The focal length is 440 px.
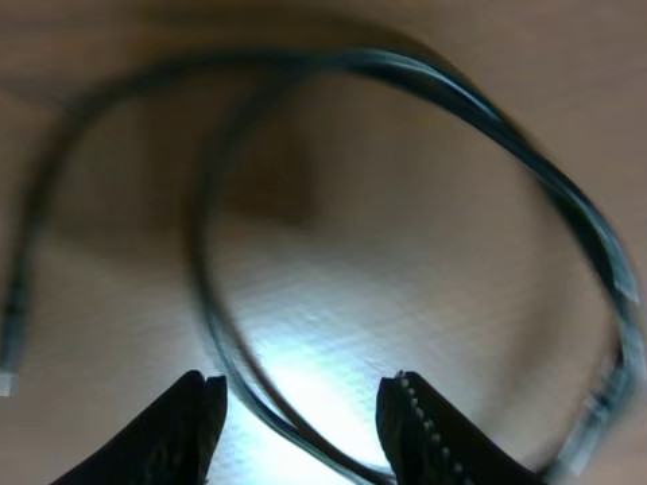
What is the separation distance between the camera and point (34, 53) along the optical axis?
0.12m

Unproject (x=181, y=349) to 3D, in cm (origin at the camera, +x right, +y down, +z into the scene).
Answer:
(-4.6, 3.5, 13.9)

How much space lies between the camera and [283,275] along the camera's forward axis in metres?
0.14

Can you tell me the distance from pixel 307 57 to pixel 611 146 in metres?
0.10

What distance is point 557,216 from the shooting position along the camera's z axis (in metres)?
0.15

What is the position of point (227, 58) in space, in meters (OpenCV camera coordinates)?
(-0.028, -0.054, 0.127)

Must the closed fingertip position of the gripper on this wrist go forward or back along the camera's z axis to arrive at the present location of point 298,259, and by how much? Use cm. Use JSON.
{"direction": "forward", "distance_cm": 4.5}

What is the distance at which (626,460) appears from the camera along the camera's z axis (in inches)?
6.71

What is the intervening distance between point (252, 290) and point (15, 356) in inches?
3.06

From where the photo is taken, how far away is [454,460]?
6.3 centimetres

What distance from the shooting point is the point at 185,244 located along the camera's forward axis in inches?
5.27

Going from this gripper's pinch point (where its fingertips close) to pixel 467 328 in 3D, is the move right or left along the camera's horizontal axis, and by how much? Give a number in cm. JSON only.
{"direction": "right", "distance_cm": 5.4}

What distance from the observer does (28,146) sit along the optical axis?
0.12m

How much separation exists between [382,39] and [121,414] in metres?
0.14

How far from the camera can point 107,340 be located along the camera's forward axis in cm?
13.5

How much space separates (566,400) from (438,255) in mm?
75

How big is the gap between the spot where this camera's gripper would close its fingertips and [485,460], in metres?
0.04

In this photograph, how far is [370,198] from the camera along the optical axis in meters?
0.14

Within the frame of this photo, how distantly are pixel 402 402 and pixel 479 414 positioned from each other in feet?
0.28

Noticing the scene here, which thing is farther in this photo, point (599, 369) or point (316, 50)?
point (599, 369)

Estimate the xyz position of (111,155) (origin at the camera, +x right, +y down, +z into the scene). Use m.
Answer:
(-0.063, -0.026, 0.126)

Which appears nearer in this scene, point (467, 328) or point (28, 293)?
point (28, 293)

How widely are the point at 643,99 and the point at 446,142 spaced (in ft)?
0.22

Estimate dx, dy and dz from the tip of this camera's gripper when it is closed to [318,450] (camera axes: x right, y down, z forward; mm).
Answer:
(4, 39, 57)
